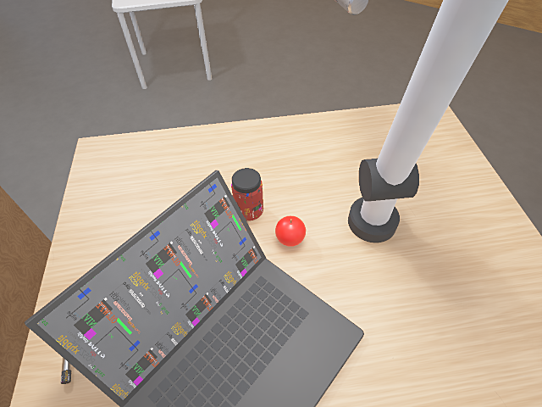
> Estimate the camera's range to the battery at (x=66, y=372).
1: 35.6 centimetres
2: 58.4 centimetres
2
> So how far away from us is pixel (x=304, y=340) in this picture?
1: 61.1 centimetres
2: 192.2 centimetres
3: 108.3 centimetres
1
> dist pixel (x=167, y=265) to the jar at (x=248, y=192)?
1: 32.2 centimetres
2: 21.2 centimetres
2
> How much distance separates the camera from the jar at (x=248, y=192)?
1: 70.1 centimetres
2: 108.7 centimetres
1
> Please give distance of pixel (x=113, y=398) from the laptop at (x=197, y=316).
1: 16.5 centimetres
2: 32.1 centimetres
1
